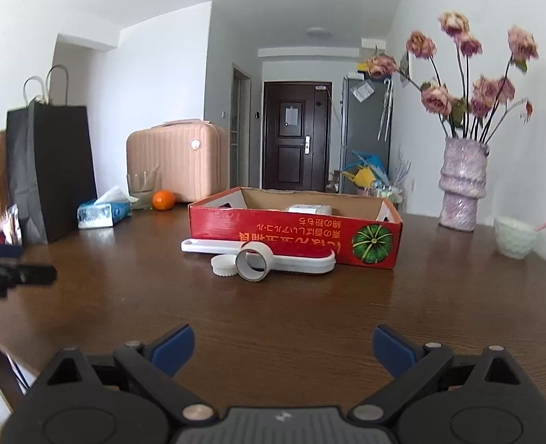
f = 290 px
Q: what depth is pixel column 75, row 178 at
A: approx. 60 cm
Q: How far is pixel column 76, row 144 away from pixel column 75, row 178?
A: approx. 9 cm
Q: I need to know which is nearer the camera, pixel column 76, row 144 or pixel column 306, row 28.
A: pixel column 76, row 144
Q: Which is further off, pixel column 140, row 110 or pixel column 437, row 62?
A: pixel column 140, row 110
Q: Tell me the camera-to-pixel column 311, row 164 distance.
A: approx. 492 cm
